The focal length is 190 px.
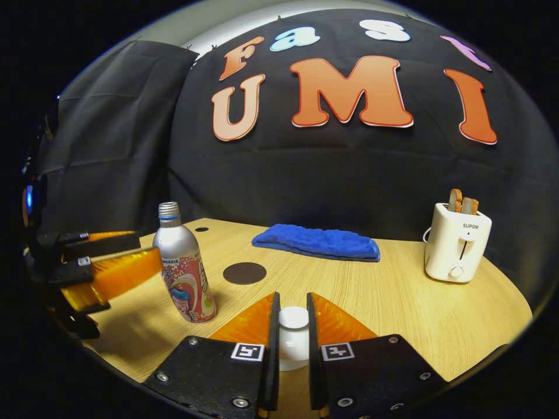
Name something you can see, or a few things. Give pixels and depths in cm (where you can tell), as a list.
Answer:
- folded blue towel (318, 242): 52.8 cm
- bottle (181, 273): 20.0 cm
- teacup lid (293, 318): 11.1 cm
- white toaster (456, 249)
- dark round coaster (244, 273): 41.0 cm
- white teacup (293, 352): 8.0 cm

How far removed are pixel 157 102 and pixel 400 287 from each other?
156.5cm

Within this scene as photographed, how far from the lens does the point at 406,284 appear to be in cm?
30.3

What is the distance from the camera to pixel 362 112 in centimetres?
46.7

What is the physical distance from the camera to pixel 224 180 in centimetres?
83.7

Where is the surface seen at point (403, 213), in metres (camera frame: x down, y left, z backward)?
(0.013, -0.394, -0.496)

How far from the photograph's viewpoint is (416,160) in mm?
423

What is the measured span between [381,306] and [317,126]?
60.7cm

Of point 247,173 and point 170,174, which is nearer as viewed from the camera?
point 247,173

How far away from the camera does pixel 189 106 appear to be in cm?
90.8

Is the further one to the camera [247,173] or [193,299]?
[247,173]

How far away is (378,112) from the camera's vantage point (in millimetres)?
438

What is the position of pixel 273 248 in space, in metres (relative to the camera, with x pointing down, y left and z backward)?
(0.136, 0.018, -0.557)

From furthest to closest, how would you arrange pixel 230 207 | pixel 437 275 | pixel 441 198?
pixel 230 207 → pixel 441 198 → pixel 437 275

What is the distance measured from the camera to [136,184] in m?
0.812

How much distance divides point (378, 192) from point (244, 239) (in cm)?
48.5

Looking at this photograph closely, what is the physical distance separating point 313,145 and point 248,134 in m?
0.297

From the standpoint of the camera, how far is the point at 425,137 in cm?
37.9
